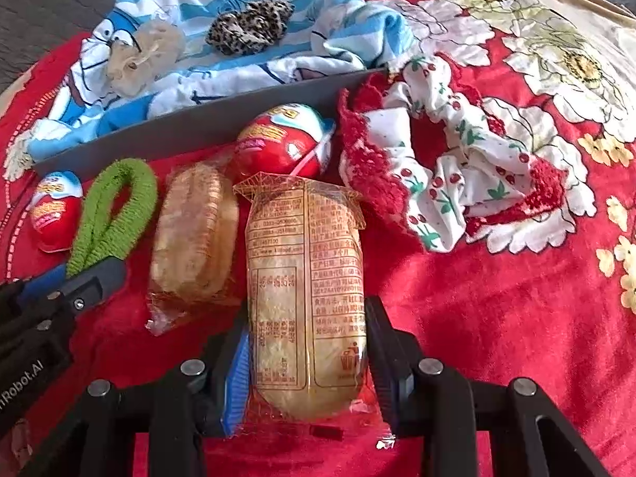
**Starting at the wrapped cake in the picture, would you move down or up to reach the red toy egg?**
Up

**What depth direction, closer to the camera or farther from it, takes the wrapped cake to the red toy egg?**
Farther

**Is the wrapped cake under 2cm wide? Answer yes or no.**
No

